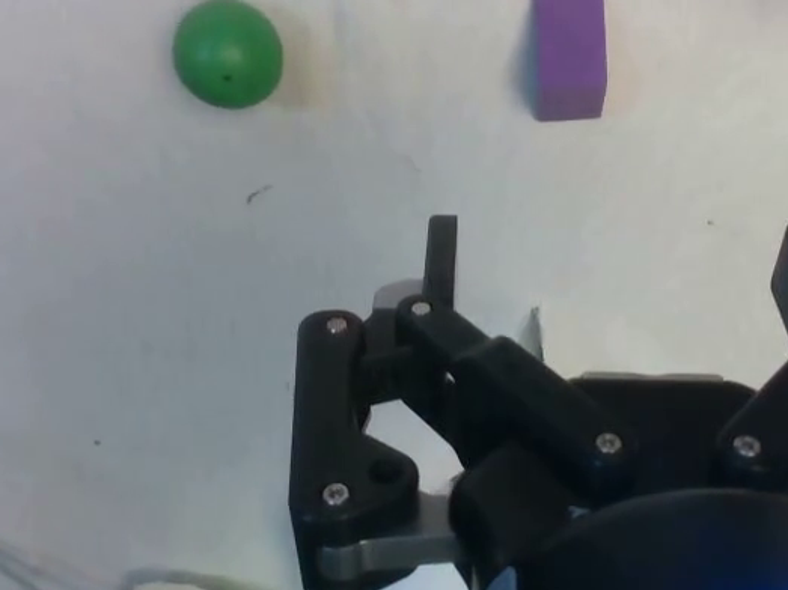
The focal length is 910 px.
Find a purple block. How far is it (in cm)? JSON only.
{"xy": [570, 26], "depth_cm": 37.7}
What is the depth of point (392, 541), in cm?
14.3
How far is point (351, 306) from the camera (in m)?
0.491
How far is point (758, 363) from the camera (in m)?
0.511
